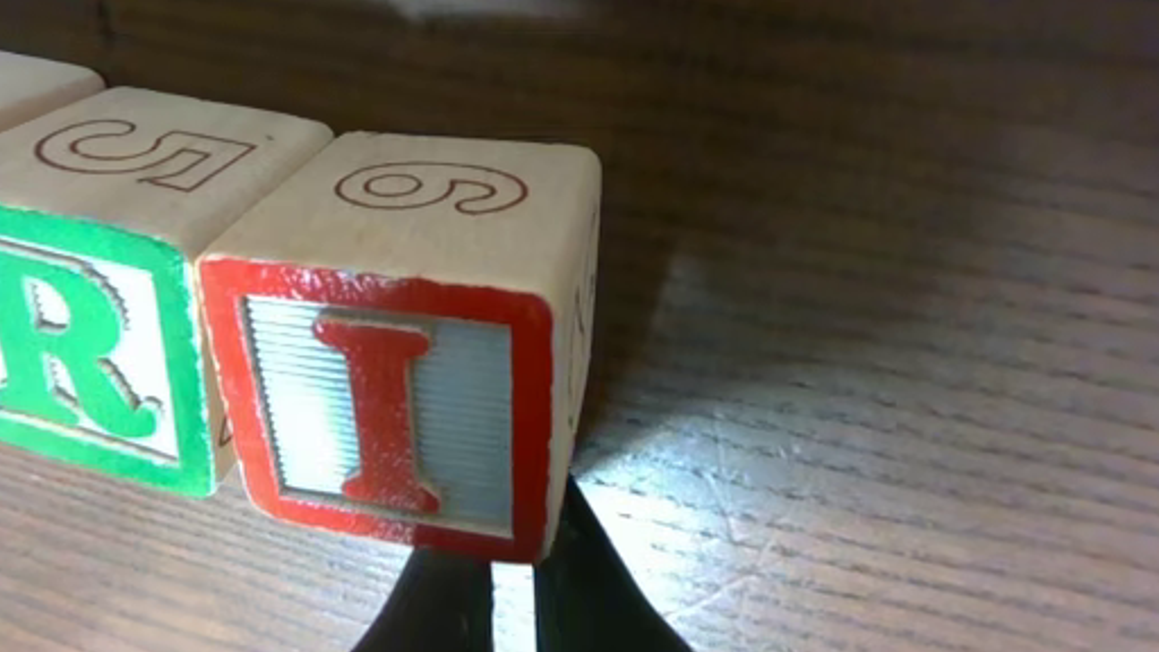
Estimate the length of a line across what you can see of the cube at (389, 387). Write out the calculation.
Real size ≈ 4.1 cm
Edge pixels: (380, 536), (405, 136)
Apparent size = √((405 − 380)² + (536 − 136)²) = 401 px
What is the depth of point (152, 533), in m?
0.130
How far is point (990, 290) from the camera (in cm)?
7.5
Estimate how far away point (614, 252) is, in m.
0.083
